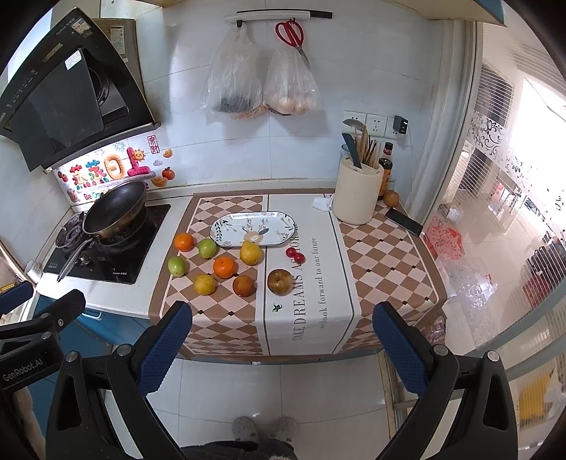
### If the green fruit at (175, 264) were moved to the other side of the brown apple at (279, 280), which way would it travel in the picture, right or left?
right

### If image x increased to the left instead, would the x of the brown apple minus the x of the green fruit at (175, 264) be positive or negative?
negative

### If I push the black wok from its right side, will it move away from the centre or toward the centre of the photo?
away from the centre

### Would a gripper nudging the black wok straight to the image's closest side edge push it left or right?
left

